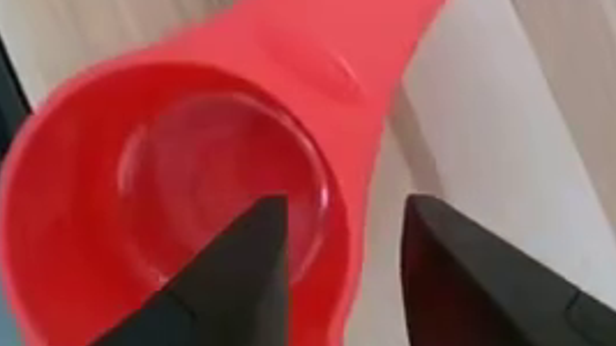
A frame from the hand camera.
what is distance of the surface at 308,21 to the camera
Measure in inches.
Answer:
Approximately 6 in.
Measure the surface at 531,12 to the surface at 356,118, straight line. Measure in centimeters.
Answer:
Approximately 7 cm.
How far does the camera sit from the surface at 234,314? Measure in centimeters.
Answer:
Approximately 7 cm.
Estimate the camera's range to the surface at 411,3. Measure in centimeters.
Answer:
Approximately 16 cm.
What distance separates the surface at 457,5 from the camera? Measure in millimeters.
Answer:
Approximately 203 mm.
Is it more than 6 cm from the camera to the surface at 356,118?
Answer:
Yes.
